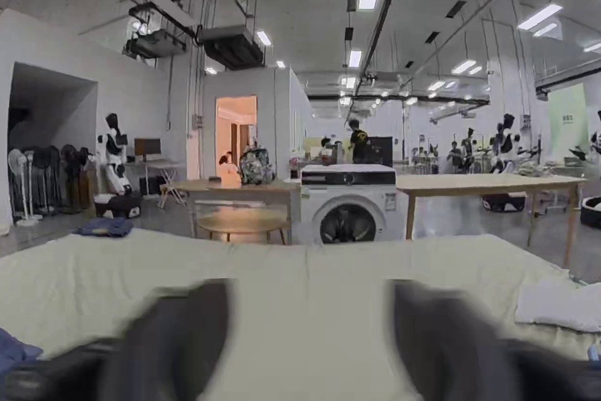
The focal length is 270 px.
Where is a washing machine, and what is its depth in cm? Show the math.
Location: (349, 202)
Edges: (301, 205), (398, 202)
Apparent span = sqrt((398 - 301)^2 + (205 - 202)^2) = 97 px
True span: about 60.4 cm
Depth = focal length * true span / apparent span = 270 * 60.4 / 97 = 168.1 cm
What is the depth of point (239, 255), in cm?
98.3
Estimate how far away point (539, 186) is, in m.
1.473
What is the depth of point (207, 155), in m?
6.779
